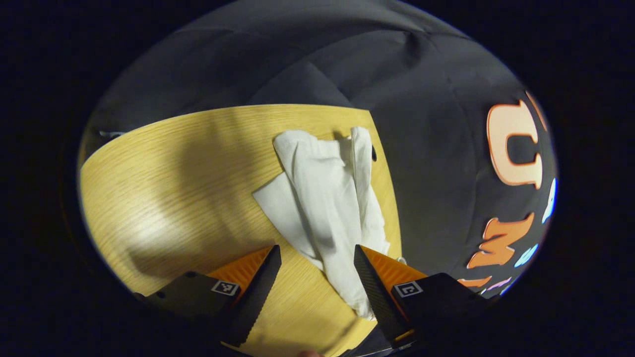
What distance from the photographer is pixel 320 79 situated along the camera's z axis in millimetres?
421

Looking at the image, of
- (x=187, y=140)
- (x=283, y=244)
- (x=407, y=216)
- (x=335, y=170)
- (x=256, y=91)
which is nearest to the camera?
(x=187, y=140)

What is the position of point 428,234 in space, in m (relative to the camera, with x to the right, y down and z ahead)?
(0.482, 0.262, 0.532)

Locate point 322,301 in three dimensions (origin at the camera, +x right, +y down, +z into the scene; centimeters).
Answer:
(0.7, 18.5, 15.8)

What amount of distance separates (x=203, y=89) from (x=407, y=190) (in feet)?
2.747

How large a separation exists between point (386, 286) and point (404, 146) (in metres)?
0.516

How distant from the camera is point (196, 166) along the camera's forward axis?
9.0 cm

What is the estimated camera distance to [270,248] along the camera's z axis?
0.389ft

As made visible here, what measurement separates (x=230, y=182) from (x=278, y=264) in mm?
88

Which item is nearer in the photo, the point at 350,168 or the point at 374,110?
the point at 350,168

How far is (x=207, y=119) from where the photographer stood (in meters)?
0.098

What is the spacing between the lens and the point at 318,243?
15.6 centimetres

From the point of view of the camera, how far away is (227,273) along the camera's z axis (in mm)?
73

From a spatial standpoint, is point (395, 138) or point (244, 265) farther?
point (395, 138)

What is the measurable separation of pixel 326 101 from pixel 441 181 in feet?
1.689

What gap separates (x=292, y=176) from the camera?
0.495 ft

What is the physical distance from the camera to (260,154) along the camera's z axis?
13.7 cm

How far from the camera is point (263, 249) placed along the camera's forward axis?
0.117 metres

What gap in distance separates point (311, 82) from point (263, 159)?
1.505ft

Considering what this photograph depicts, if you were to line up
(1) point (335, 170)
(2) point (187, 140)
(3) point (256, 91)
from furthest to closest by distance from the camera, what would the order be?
(3) point (256, 91), (1) point (335, 170), (2) point (187, 140)

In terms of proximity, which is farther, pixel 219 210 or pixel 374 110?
pixel 374 110

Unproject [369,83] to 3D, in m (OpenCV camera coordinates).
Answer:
(0.168, -0.361, 0.401)

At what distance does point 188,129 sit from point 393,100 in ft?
1.758
